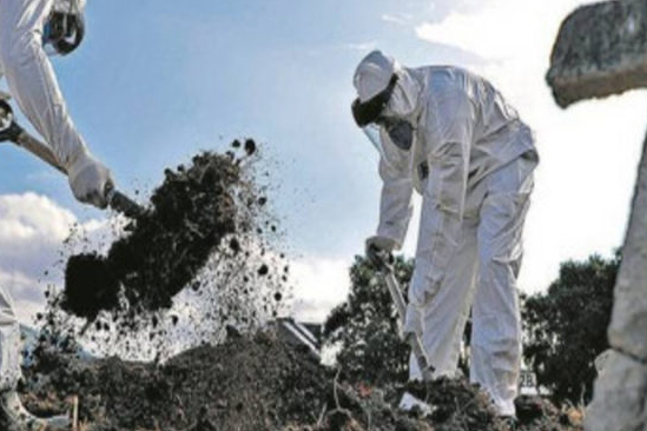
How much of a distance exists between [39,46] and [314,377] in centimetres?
261

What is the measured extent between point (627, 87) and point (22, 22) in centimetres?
281

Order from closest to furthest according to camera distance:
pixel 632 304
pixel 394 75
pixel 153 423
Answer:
pixel 632 304, pixel 153 423, pixel 394 75

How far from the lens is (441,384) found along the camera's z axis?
5.41 metres

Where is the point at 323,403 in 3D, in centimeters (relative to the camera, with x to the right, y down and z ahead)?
(0, 105, 551)

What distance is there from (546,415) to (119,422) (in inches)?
90.4

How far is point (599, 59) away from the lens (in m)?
2.35

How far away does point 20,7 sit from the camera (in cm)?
435

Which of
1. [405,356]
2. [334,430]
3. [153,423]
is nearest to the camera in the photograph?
[334,430]

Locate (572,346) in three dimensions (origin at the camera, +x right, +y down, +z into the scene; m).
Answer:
(5.56, 2.93, 22.11)

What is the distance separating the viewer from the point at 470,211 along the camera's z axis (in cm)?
692

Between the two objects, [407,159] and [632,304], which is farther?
[407,159]

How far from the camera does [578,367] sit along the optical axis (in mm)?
22034

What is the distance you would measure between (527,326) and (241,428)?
19469 millimetres

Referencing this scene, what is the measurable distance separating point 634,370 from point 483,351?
178 inches

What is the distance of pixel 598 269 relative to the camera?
23.6m

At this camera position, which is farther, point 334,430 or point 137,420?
point 137,420

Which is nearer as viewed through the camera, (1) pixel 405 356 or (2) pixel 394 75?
(2) pixel 394 75

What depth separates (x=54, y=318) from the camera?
6208mm

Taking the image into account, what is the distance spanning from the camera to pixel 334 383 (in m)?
5.50

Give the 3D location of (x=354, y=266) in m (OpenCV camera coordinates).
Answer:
(0.77, 1.28, 24.96)

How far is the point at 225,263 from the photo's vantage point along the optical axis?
19.9ft

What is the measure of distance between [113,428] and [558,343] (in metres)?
19.8
